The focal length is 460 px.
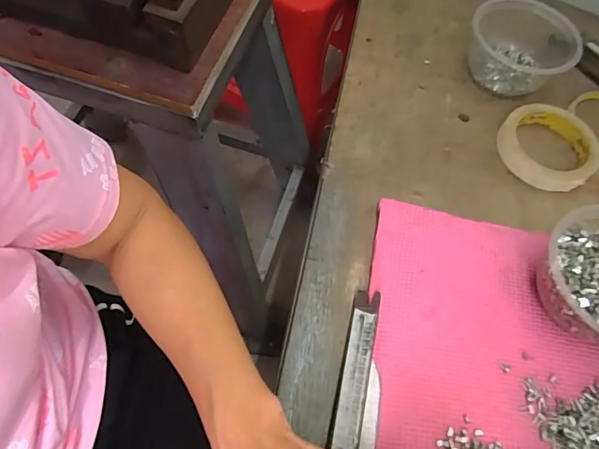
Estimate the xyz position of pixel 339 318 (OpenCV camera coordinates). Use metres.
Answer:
(0.033, 0.079, 0.397)

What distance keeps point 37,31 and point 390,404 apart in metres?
0.57

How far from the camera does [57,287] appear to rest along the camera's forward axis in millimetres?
443

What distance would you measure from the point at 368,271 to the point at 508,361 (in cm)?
13.2

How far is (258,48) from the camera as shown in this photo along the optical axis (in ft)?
2.52

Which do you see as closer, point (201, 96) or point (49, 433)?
point (49, 433)

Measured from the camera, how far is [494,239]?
0.43 m

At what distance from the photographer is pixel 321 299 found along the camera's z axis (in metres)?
0.41

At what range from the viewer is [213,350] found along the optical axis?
327 millimetres

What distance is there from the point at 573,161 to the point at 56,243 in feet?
1.65

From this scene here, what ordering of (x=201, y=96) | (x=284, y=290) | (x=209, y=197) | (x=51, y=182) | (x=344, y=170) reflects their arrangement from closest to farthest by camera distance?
(x=51, y=182), (x=344, y=170), (x=201, y=96), (x=209, y=197), (x=284, y=290)

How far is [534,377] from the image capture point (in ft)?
1.25

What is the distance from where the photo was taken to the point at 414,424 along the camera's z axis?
360mm

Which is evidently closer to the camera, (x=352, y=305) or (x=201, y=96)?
(x=352, y=305)

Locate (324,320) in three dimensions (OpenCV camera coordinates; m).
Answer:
(0.021, 0.081, 0.397)

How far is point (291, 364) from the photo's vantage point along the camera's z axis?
38.1 centimetres

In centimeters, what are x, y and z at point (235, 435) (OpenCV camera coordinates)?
(-4.1, 13.2, 29.8)

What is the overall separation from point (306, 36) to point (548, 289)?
2.692 feet

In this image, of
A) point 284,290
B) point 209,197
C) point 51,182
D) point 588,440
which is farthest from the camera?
point 284,290

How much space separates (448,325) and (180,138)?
1.295 ft

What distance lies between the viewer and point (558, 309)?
14.92 inches

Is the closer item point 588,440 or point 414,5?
point 588,440

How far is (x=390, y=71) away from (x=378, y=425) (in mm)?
368
